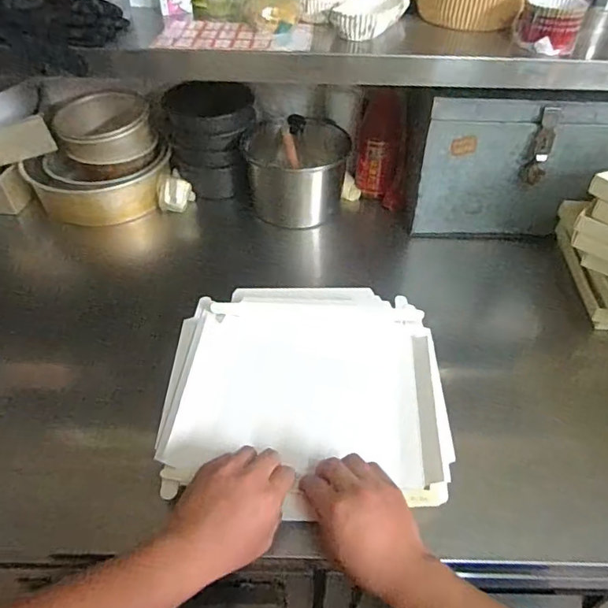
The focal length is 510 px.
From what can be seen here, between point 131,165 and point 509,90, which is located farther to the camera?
point 131,165

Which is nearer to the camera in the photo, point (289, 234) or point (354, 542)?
point (354, 542)

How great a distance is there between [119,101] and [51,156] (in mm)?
160

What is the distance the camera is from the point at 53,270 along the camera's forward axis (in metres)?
1.038

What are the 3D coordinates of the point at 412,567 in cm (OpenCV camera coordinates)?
(9.6, 23.2, 44.2)

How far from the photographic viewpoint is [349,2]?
714 mm

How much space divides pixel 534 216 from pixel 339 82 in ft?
1.343

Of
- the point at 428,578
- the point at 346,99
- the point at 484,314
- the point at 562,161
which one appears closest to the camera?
the point at 428,578

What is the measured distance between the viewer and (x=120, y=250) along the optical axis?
3.254ft

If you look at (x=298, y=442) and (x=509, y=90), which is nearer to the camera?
(x=298, y=442)

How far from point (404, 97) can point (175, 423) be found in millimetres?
634

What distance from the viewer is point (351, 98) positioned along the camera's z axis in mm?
900

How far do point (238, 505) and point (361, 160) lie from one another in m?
0.674

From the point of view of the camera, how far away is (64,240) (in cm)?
100.3

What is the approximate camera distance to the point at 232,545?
0.454 m

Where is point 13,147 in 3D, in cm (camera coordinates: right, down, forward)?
(-49.4, -26.7, 89.4)

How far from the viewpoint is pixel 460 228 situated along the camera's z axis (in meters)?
0.871

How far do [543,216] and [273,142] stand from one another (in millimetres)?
500

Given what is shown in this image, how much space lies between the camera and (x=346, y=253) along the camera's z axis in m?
1.014

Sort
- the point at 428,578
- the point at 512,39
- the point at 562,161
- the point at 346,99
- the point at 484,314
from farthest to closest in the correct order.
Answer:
1. the point at 484,314
2. the point at 346,99
3. the point at 562,161
4. the point at 512,39
5. the point at 428,578

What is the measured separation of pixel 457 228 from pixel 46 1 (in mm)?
686

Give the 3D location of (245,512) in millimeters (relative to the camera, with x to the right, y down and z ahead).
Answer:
(-52, 189, 461)

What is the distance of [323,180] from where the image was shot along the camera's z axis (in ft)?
2.916
